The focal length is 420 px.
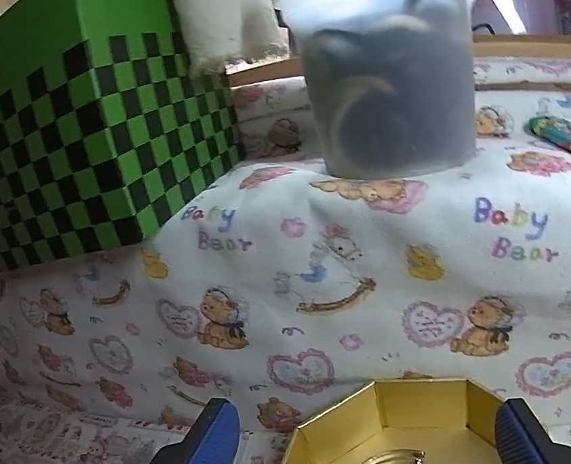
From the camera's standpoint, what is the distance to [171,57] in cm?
20.4

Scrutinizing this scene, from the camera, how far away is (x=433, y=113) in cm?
16.4

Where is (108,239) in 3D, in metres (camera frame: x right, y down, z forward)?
(-0.084, 0.001, 0.184)

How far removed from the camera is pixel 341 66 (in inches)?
6.50

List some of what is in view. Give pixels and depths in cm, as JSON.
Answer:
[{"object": "lidded plastic tub", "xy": [385, 68], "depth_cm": 15.9}, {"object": "green checkered box", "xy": [64, 163], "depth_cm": 17.2}]

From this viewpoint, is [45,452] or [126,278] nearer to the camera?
[126,278]

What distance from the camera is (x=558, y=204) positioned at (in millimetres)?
137

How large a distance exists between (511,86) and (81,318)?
31.2 centimetres

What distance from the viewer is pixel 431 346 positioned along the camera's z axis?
0.18 metres

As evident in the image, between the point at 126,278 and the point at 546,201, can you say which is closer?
the point at 546,201

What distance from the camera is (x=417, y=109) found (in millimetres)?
164

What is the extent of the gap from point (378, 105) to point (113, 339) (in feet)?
0.68

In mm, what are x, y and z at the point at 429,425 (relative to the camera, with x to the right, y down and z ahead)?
(78, 107, 202)

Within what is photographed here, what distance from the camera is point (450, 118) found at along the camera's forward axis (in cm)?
16.8

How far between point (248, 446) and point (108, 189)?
0.553ft

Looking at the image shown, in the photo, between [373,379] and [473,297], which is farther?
[373,379]

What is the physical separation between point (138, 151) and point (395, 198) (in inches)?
4.50

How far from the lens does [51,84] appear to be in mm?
156
